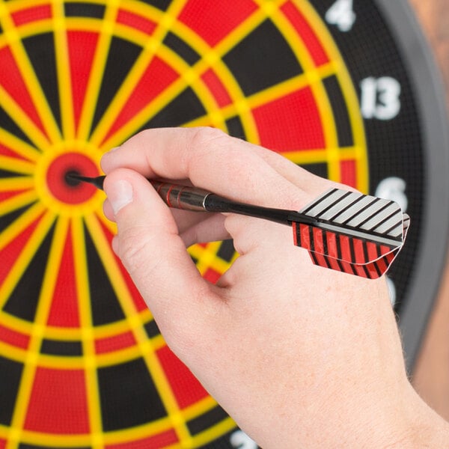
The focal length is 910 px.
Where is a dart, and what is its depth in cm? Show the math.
Position in the image: (314, 224)
Edges: (69, 173), (401, 242)
Apparent span = √((401 - 69)² + (242 - 173)²) = 339 px
Actual span ≈ 13.5 cm
Depth = focal length × actual span / apparent span = 910 × 13.5 / 339 = 36.2 cm
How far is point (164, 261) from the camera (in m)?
0.419
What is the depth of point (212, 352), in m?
0.414
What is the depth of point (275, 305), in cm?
40.3
